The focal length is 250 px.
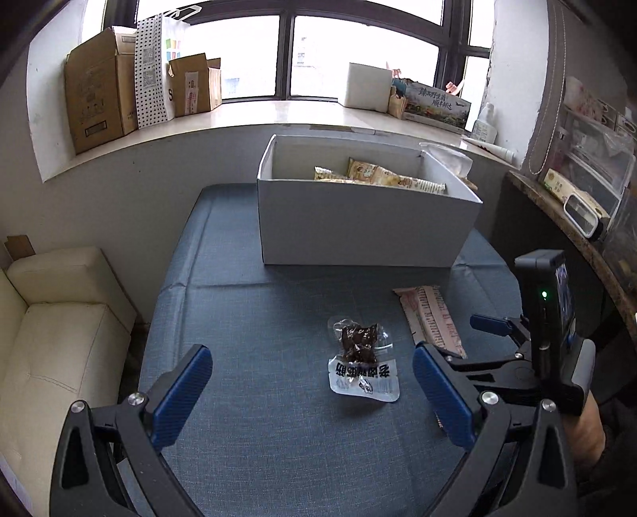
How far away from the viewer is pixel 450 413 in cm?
6.8

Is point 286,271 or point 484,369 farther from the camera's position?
point 286,271

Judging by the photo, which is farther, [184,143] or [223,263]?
[184,143]

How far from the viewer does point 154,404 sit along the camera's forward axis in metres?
0.062

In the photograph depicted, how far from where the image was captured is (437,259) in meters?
0.325

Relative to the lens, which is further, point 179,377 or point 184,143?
point 184,143

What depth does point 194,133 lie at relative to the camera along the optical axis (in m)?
0.389

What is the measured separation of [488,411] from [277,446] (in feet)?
0.572

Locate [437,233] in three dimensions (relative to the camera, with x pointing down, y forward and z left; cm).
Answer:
(-5.5, 28.9, -16.1)

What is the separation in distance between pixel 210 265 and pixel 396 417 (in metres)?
0.285

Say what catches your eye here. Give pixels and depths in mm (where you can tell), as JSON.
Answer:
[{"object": "white cardboard box", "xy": [358, 223], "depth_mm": 274}, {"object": "cream sofa", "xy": [52, 342]}, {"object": "pink packet", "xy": [432, 318], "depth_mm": 244}, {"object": "cluttered shelf", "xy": [589, 191]}]

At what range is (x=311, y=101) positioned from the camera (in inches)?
30.67

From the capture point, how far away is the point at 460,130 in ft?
2.321

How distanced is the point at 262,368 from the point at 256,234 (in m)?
0.209

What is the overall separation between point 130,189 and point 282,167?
0.378m

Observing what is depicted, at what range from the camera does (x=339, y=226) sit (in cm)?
27.6

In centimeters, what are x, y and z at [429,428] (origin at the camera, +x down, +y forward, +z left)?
(14.5, 18.1, -11.0)

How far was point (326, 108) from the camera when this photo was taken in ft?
2.079
